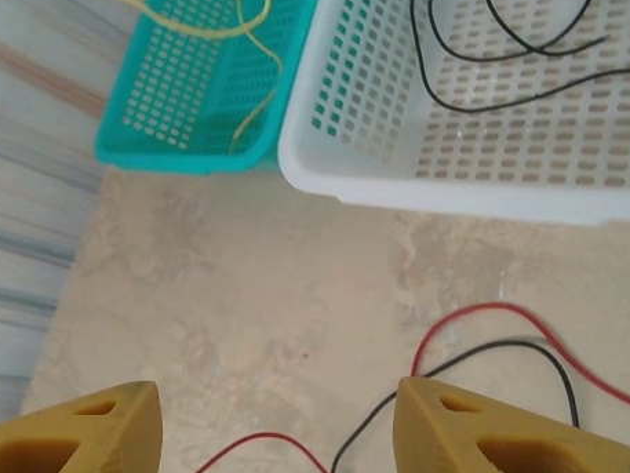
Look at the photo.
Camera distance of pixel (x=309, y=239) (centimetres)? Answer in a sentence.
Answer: Pixel (x=309, y=239) has a depth from the camera of 46.8 centimetres.
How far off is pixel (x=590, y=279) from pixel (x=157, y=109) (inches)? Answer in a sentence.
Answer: The distance from pixel (x=157, y=109) to pixel (x=590, y=279) is 17.3 inches.
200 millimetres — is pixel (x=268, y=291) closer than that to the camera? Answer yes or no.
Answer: No.
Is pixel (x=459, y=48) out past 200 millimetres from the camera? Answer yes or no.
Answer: Yes.
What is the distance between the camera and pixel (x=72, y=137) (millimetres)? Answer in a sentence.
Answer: In camera coordinates, pixel (x=72, y=137) has a depth of 749 millimetres.
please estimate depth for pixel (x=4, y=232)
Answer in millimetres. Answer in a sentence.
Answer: From the lens, pixel (x=4, y=232) is about 700 millimetres away.
